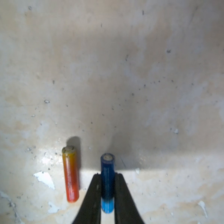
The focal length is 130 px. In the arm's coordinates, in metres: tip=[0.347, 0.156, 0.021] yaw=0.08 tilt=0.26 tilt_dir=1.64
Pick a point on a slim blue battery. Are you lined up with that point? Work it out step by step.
Slim blue battery: at (107, 164)
Going straight down, the gripper lands at: (102, 181)
Gap right in the image ≈ 0.003 m
Gap up in the image ≈ 0.018 m
Image right, in the arm's axes = (cos(yaw), sin(yaw)) = (cos(0.08), sin(0.08)) = (0.997, 0.080)
Image up, in the arm's axes = (-sin(yaw), cos(yaw)) = (-0.080, 0.997)
Move = gap right × image right + gap up × image up = 0.003 × (0.997, 0.080) + 0.018 × (-0.080, 0.997) = (0.002, 0.018) m
New position = tip + move = (0.347, 0.156) + (0.002, 0.018) = (0.349, 0.174) m
Distance to move = √(0.002² + 0.018²) = 0.018 m
Lined up (within 0.02 m)? 0.018 < 0.02, so yes
